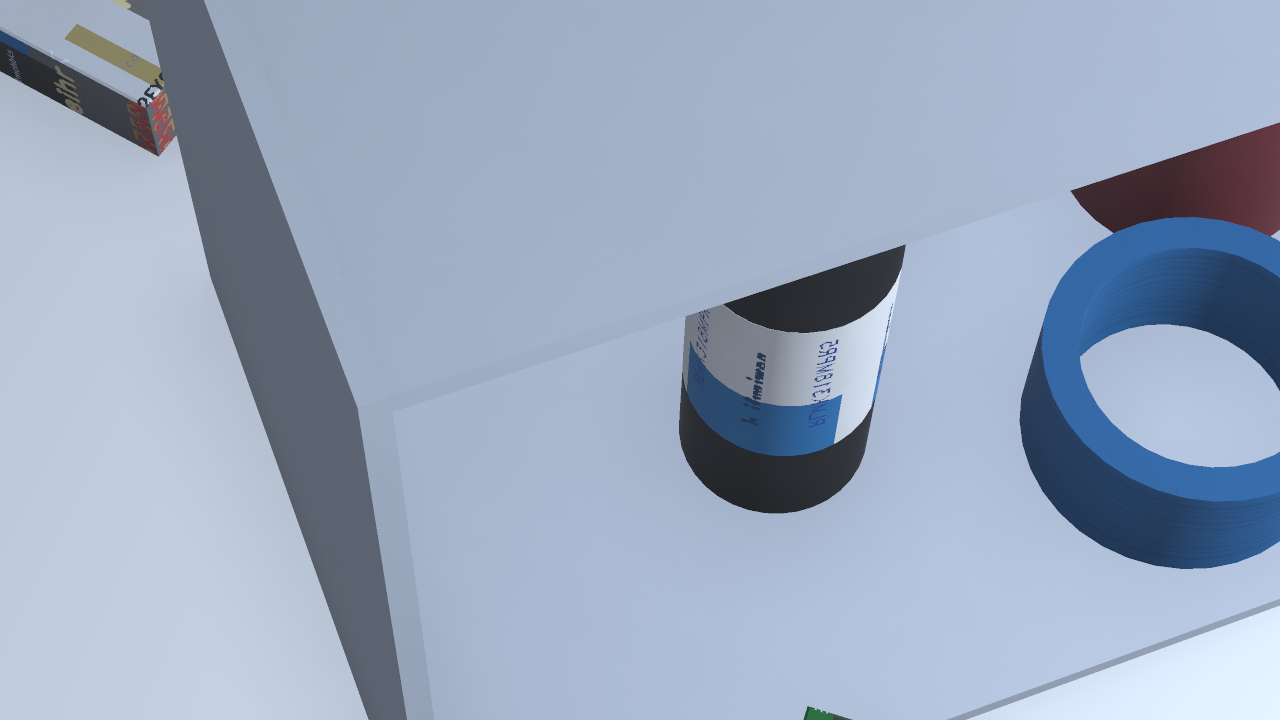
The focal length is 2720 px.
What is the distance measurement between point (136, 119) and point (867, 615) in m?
0.293

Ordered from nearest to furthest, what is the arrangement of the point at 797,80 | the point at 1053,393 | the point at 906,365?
1. the point at 797,80
2. the point at 1053,393
3. the point at 906,365

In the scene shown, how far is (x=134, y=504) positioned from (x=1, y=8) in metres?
0.180

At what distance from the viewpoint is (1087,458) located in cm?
81.3

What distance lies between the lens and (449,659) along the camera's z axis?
82.3 centimetres

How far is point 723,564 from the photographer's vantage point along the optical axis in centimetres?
84.0

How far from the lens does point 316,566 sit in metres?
0.829

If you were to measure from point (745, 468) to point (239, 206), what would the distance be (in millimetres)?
226

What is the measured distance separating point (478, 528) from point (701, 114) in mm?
319

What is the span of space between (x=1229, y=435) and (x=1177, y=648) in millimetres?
74

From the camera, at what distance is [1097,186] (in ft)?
2.917

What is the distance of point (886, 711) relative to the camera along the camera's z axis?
2.682 ft

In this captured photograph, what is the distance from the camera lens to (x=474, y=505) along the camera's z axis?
2.783 feet

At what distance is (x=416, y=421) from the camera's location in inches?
33.94

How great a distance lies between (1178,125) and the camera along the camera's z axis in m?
0.550

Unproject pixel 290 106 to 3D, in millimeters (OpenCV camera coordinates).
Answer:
(-71, -51, 548)

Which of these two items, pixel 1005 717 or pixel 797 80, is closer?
pixel 797 80

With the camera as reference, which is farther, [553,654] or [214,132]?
[553,654]

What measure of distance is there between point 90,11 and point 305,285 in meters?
0.398

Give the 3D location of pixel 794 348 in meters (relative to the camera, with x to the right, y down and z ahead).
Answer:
(0.043, -0.003, 0.755)

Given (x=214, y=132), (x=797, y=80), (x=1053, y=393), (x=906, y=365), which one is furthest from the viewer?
(x=906, y=365)

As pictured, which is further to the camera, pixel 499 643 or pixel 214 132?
pixel 499 643

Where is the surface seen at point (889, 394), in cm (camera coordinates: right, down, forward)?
(8.0, 1.1, 87.0)
